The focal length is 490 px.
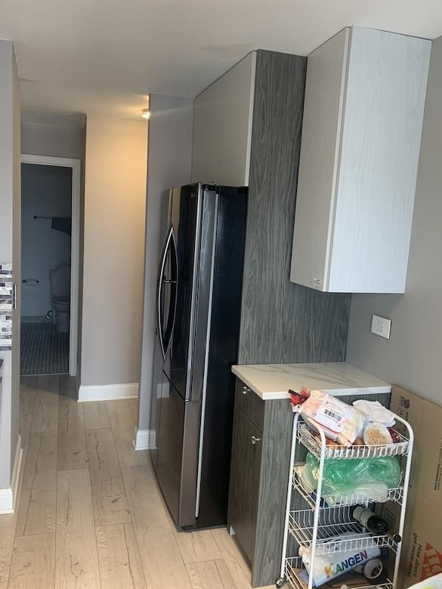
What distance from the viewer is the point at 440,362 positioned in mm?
2003

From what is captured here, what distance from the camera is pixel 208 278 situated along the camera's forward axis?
7.79ft

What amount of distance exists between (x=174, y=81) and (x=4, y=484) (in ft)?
7.95

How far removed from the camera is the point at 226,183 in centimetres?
260

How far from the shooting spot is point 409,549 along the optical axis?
2123mm

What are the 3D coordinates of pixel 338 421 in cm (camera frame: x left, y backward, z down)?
(-45, -192, 49)

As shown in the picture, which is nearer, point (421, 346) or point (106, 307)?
point (421, 346)

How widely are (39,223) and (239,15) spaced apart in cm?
581

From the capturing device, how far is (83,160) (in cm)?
421

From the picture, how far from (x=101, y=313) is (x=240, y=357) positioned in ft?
6.98

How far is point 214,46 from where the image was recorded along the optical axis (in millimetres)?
2266

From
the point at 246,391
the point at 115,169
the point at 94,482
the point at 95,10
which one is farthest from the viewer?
the point at 115,169

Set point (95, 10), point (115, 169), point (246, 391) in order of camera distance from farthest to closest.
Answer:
point (115, 169), point (246, 391), point (95, 10)

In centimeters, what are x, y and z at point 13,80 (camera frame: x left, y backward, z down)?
(103, -242, -106)

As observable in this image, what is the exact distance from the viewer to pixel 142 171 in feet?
13.5

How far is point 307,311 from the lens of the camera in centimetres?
256

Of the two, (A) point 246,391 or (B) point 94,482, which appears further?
(B) point 94,482

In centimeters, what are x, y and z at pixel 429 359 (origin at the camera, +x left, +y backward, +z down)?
(-87, -206, 27)

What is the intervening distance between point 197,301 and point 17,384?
133 cm

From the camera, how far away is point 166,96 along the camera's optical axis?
3.19 metres

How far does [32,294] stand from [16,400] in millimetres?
4594

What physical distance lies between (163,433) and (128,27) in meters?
2.11

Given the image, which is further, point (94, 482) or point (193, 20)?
point (94, 482)
